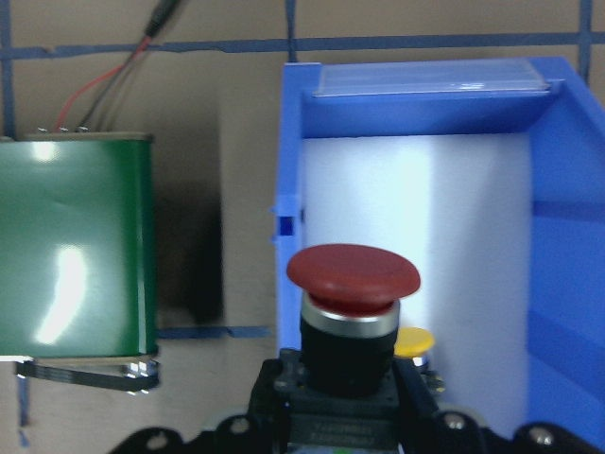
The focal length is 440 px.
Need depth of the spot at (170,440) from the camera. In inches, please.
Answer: Its depth is about 4.1 in.
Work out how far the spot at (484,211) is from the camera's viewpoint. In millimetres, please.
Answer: The spot at (484,211) sits about 342 mm away.
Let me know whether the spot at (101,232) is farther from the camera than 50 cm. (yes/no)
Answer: no
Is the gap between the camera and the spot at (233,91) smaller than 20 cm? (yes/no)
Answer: no
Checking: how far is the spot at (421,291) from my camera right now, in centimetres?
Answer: Around 34.5 cm.
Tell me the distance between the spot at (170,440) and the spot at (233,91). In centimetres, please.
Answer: approx 29.8 cm
